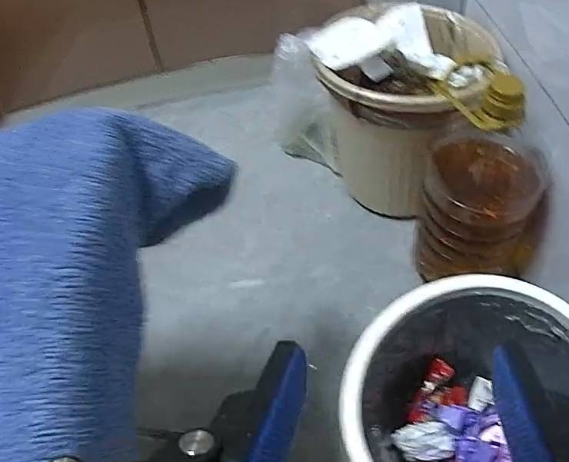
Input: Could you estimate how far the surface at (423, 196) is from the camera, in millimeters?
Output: 596 millimeters
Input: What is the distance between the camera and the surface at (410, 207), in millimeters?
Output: 744 millimeters
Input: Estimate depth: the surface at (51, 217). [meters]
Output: 0.250 meters
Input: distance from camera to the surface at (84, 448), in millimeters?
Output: 185 millimeters
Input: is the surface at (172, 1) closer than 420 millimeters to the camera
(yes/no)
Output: no
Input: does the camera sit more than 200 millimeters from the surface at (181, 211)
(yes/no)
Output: yes
